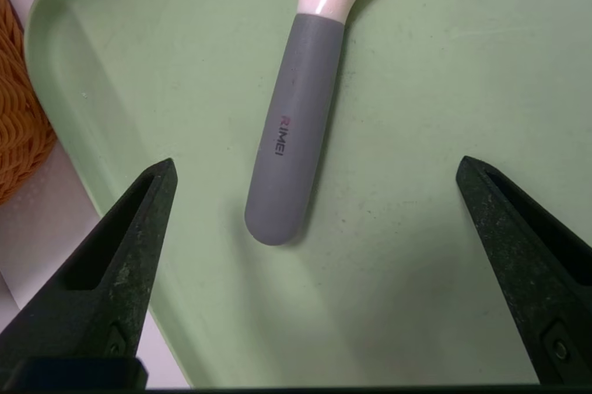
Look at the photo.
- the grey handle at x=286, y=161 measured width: 2 centimetres.
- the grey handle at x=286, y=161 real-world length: 8 centimetres.
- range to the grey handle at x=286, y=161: 13 centimetres.
